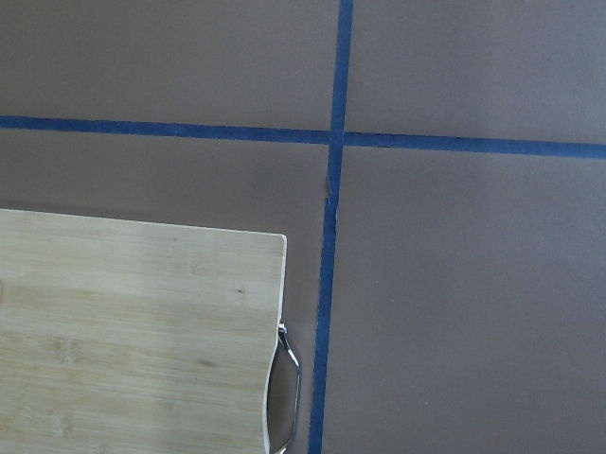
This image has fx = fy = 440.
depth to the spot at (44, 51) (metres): 0.35
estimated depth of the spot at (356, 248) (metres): 0.33
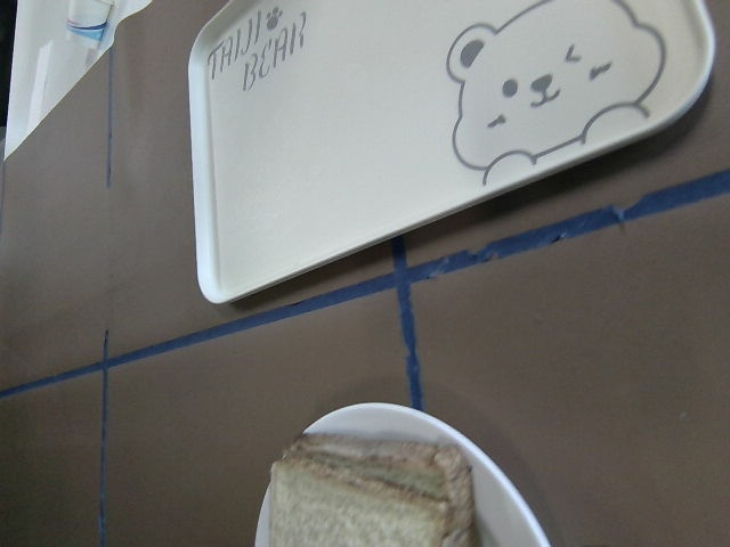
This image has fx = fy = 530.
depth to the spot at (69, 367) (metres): 0.63
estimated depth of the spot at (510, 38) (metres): 0.30
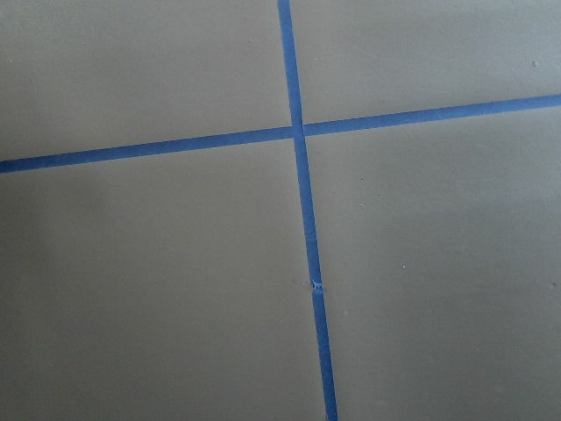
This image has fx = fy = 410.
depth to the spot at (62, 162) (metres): 0.34
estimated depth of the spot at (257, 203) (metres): 0.35
